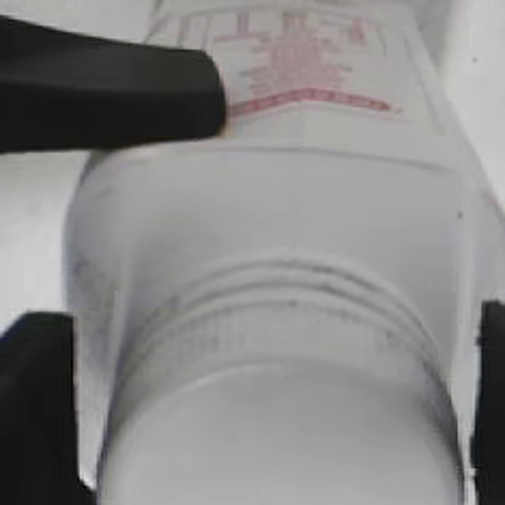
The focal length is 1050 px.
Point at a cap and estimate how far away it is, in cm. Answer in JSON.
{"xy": [280, 495], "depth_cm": 10.7}
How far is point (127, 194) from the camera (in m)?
0.128
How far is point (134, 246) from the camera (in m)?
0.127
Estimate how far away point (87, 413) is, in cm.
13.4
